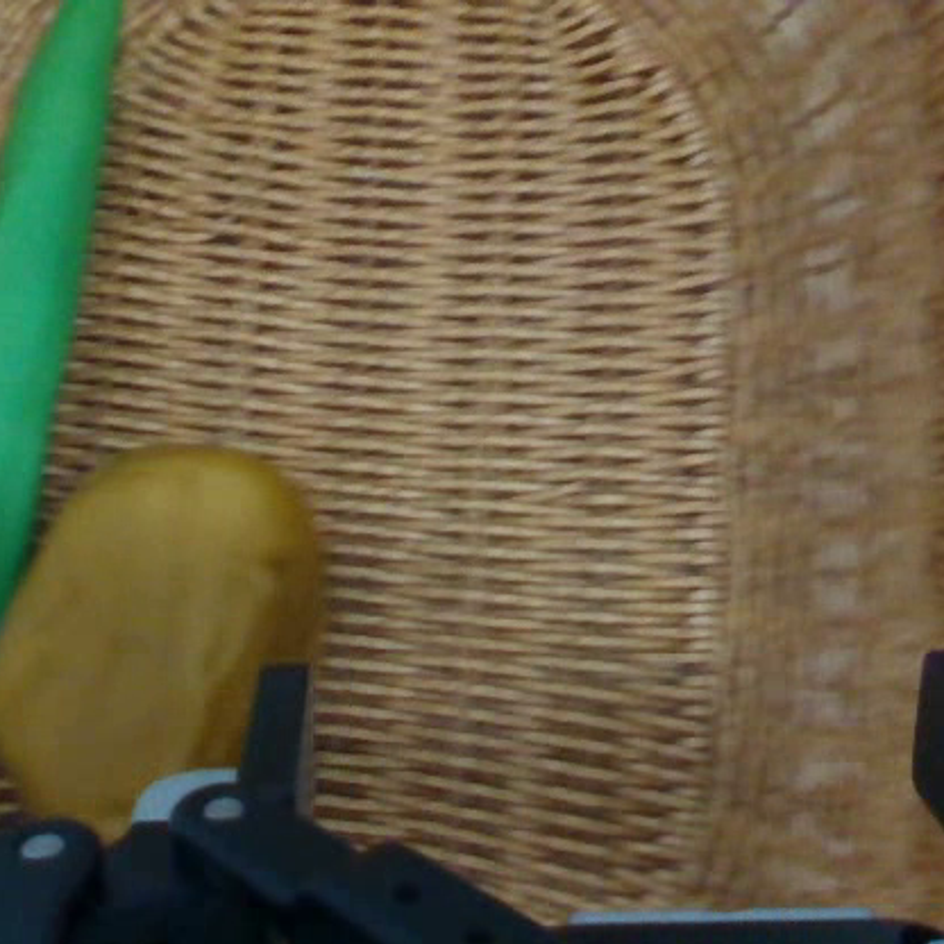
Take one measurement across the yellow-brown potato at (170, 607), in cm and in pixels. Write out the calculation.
Physical size ≈ 8.2 cm
Edges: (27, 806), (271, 467)
Apparent size = √((271 − 27)² + (806 − 467)²) = 418 px
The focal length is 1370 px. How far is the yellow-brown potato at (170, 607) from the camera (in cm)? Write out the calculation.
Distance from the camera = focal length × physical size / apparent size = 1370 × 8.2 / 418 = 26.9 cm
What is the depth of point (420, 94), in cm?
32.6
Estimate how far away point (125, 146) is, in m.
0.335
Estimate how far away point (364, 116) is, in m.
0.327
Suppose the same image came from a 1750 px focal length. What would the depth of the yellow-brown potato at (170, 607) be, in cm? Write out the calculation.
Distance from the camera = focal length × physical size / apparent size = 1750 × 8.2 / 418 = 34.3 cm
